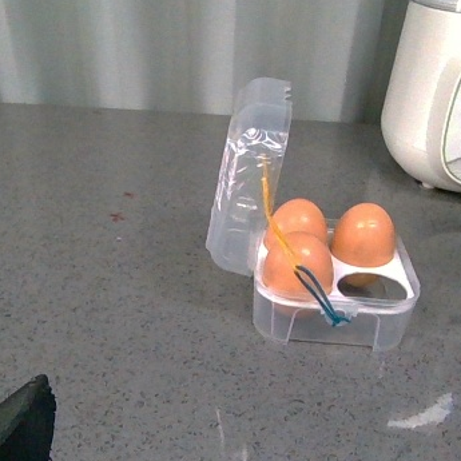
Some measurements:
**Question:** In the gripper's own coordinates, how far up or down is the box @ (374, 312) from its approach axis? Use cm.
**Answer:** 9.8 down

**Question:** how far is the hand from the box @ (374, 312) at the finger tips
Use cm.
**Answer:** 22.0

